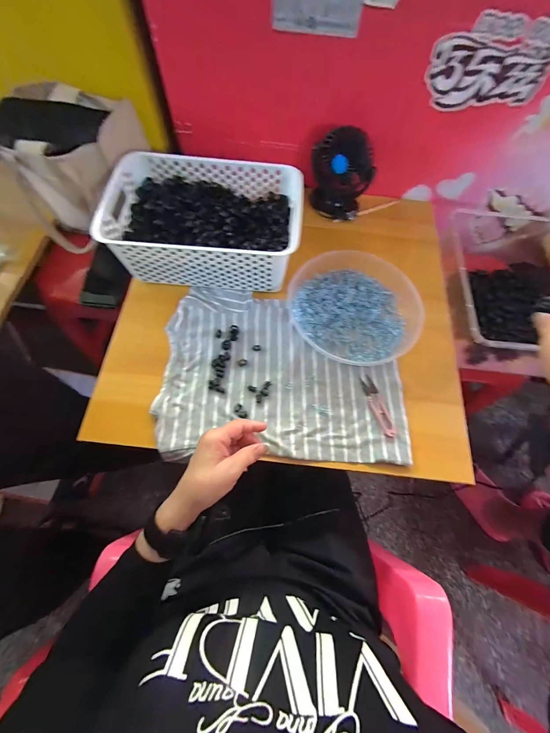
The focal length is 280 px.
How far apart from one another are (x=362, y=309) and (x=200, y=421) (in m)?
0.338

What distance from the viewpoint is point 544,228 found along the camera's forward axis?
0.672 metres

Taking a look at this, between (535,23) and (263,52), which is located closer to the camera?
(535,23)

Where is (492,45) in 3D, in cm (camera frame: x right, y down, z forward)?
(32.1, -47.4, 41.5)

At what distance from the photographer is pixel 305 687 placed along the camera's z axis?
8.64 inches

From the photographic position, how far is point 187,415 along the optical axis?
43.5 centimetres

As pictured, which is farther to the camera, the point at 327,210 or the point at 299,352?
the point at 327,210

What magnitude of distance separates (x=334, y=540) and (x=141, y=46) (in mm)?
921

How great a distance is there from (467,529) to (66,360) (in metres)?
1.435

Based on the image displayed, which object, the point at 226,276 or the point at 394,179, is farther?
the point at 394,179

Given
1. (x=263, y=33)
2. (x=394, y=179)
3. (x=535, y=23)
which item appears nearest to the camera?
(x=535, y=23)

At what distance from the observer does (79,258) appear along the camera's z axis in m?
0.666

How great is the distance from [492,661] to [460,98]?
130.7 centimetres

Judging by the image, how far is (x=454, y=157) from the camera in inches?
21.99

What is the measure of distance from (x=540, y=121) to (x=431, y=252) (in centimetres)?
24.7

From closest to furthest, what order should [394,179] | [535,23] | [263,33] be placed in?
1. [535,23]
2. [263,33]
3. [394,179]

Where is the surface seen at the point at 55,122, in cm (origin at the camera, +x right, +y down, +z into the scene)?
(-38.5, -42.9, 49.4)

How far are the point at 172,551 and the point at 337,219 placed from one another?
2.128ft

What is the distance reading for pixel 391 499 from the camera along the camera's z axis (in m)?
0.909

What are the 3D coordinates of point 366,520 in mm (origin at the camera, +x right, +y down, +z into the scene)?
(284, 478, 872)

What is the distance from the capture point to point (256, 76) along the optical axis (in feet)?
1.721

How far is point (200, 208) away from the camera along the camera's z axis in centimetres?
52.2

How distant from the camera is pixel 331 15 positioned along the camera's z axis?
40.2cm
